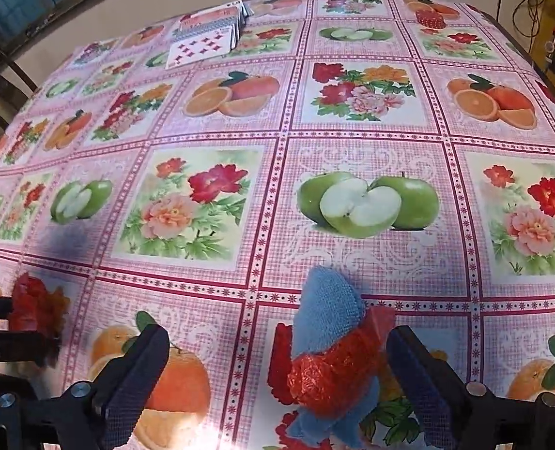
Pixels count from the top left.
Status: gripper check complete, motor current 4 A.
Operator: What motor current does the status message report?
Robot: The reported motor current is 4 A.
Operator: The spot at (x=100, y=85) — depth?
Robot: 359 mm.
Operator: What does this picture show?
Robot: It shows a gripper reaching toward a blue cloth and a shiny red item on a table with a fruit and flower patterned cover.
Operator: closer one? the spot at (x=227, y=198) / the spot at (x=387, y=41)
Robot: The spot at (x=227, y=198).
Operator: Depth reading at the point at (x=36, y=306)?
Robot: 158 mm.
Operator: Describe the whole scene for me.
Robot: A table is covered with a patterned cloth printed with fruit and flowers in a pink and red grid. Between two dark gripper fingers there is a blue cloth bunched up with something shiny and red around its middle. Some playing cards lie at the far end of the table.
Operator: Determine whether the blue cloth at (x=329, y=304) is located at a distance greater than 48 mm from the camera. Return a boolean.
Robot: True
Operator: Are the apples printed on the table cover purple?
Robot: No, the printed apples are green.
